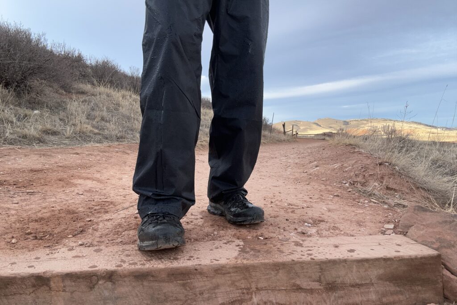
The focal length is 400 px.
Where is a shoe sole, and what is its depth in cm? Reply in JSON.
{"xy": [232, 219], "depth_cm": 140.3}
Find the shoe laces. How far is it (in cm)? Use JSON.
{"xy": [159, 217], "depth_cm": 119.0}
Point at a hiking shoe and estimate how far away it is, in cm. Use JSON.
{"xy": [237, 210], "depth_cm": 139.8}
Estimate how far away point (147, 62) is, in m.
1.261
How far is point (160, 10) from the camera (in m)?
1.228
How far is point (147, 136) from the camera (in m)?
1.229
